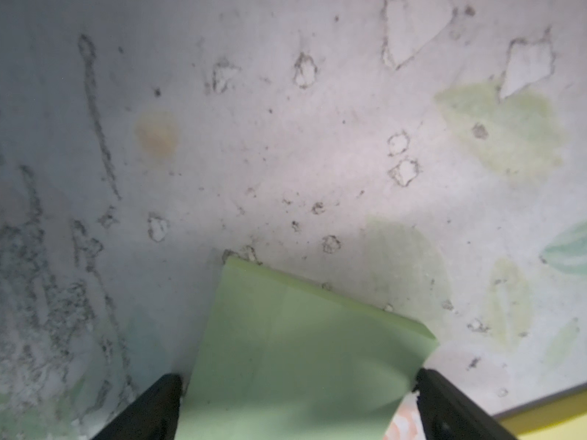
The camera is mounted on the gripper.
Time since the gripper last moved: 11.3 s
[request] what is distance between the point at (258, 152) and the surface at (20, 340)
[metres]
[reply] 0.108m
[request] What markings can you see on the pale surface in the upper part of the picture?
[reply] It has scuffs, dark-edged chips and faded leaf-like shapes.
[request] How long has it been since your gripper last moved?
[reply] 11.3 seconds
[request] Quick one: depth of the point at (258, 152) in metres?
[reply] 0.078m
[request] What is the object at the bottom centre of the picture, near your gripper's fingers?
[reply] It is a pale green block that looks like a pad of sticky notes.
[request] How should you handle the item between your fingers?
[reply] Grip it gently by its sides so it doesn't bend.
